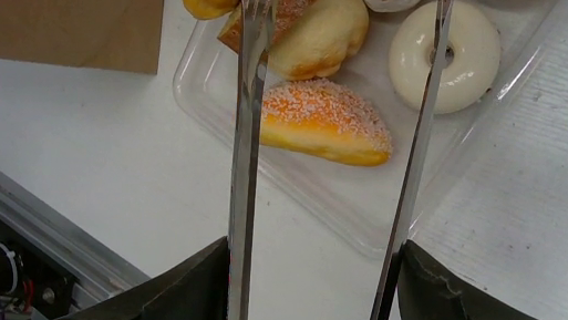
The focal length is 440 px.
Would the fingertips move past the sugared orange wedge with the gripper advancing 10 cm? Answer: nope
To get to the pale roll, does the sugared orange wedge need to travel up or down in the frame? Answer: up
